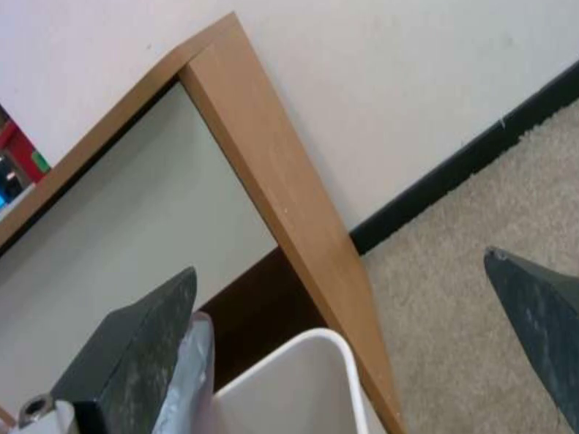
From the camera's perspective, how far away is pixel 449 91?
0.702 meters

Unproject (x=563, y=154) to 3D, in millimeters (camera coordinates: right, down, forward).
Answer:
(513, -89, 631)

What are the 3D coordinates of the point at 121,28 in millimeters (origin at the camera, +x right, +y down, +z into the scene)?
(-290, -244, 645)

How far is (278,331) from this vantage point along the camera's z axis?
0.673 m

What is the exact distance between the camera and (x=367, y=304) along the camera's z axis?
2.010ft

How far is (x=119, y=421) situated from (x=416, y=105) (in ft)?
2.375

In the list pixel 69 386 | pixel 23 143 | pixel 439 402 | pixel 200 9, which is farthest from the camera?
pixel 23 143

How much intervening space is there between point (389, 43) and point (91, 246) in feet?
1.822

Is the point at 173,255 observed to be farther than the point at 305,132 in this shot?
No

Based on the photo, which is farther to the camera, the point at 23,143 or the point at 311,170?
the point at 23,143

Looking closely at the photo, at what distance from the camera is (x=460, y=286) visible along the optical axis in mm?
588

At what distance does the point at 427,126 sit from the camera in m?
0.724

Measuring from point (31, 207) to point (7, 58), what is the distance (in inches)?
17.82

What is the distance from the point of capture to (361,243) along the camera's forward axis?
79.7 cm

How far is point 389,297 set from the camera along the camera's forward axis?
2.236 feet

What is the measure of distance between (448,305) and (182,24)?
585 millimetres

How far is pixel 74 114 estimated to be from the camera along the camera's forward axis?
0.689m

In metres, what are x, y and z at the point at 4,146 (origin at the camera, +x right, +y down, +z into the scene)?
(-0.634, -0.117, 0.842)

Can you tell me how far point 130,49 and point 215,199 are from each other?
413mm

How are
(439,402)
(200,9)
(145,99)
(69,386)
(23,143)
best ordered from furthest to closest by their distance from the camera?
(23,143), (200,9), (439,402), (145,99), (69,386)

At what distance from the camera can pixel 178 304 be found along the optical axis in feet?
0.370

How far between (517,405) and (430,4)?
52.4 cm

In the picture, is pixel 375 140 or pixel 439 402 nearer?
pixel 439 402
